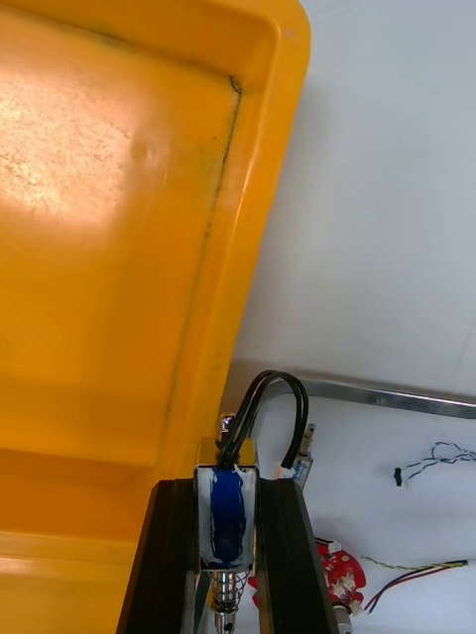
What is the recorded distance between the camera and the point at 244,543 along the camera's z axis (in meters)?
0.094

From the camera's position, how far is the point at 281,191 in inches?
10.11

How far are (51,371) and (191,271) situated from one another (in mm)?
115

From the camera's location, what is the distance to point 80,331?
0.839 ft

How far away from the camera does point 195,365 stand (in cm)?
20.9

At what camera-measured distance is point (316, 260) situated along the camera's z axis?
0.269m

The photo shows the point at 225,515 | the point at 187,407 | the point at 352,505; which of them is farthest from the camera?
the point at 352,505

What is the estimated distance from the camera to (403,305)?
0.285 m

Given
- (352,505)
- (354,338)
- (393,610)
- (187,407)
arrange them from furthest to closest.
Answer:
(393,610), (352,505), (354,338), (187,407)

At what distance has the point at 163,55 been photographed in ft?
0.746

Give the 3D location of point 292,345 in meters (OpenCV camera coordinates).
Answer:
(0.045, 0.027, 0.279)

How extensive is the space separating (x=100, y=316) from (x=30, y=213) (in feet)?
0.249

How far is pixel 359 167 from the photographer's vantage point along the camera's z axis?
261 millimetres

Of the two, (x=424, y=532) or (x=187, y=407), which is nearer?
(x=187, y=407)

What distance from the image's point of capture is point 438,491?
0.322m

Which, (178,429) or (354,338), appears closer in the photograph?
(178,429)

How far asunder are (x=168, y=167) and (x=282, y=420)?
0.193m

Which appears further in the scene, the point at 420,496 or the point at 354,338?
the point at 420,496

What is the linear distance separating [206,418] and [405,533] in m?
0.239

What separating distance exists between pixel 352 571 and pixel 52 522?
0.766ft

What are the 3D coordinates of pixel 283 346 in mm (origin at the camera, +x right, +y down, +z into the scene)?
(39, 28, 279)

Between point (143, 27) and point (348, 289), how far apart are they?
0.204 meters

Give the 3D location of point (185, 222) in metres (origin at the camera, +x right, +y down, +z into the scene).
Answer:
(-0.027, -0.055, 0.250)
